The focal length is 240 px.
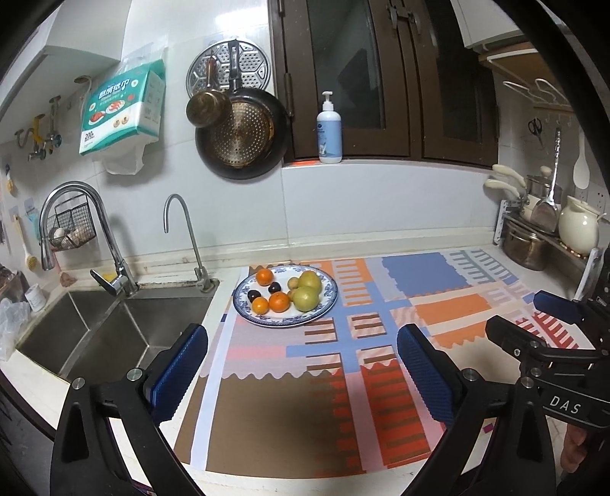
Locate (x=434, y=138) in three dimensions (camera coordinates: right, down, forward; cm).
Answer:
(39.3, -35.9, 54.9)

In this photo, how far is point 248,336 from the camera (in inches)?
15.41

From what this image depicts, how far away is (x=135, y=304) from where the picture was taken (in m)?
0.544

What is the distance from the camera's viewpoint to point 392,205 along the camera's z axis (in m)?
0.582

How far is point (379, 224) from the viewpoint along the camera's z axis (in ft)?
1.989

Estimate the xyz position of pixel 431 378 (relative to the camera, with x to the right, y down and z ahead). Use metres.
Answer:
(0.049, 0.046, 0.071)

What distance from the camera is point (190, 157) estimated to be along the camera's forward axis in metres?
0.497

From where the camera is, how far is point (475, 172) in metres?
0.531

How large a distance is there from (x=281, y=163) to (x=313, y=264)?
263 millimetres

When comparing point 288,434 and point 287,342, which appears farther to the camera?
point 287,342

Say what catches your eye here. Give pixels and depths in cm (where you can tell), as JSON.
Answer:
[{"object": "soap bottle", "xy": [328, 129], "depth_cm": 49.4}, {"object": "blue-rimmed white plate", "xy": [328, 305], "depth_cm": 43.1}, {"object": "steel sink", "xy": [95, 335]}, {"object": "pan", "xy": [239, 141], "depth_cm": 45.5}, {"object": "small tan fruit", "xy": [292, 283]}, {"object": "mat", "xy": [381, 343], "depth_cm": 35.2}]

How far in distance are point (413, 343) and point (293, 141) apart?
58.8cm

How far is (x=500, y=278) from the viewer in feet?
1.488

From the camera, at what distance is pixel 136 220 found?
0.563m

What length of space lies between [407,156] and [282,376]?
0.635 m

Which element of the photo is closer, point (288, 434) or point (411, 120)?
point (288, 434)

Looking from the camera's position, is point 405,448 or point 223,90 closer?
point 405,448

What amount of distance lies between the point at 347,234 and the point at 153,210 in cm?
55.0
